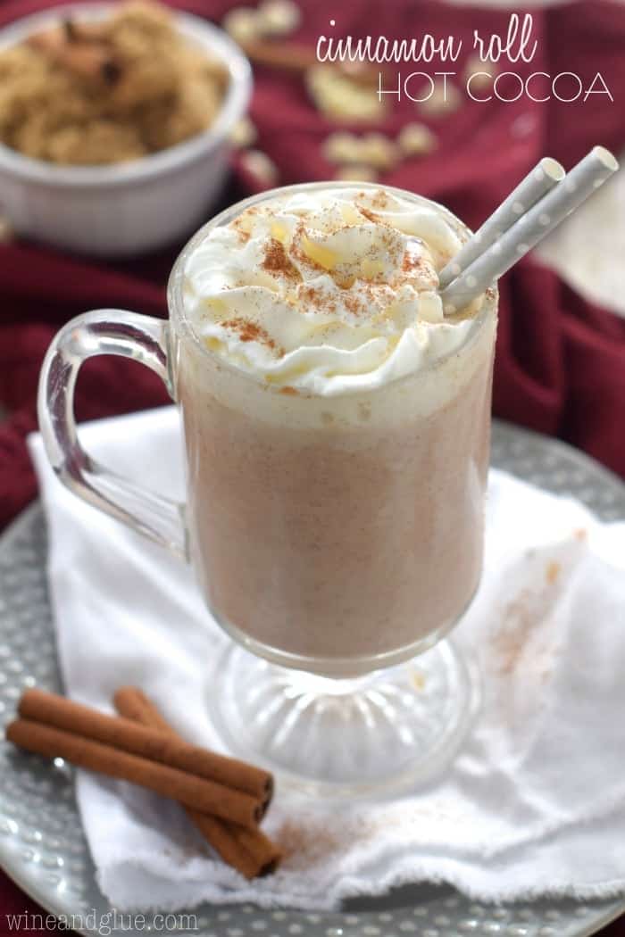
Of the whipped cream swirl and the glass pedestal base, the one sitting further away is the glass pedestal base.
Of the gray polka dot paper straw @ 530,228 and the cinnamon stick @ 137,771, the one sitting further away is the cinnamon stick.
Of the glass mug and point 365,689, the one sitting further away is point 365,689.
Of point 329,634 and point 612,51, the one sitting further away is point 612,51.
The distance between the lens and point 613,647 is 552 millimetres.
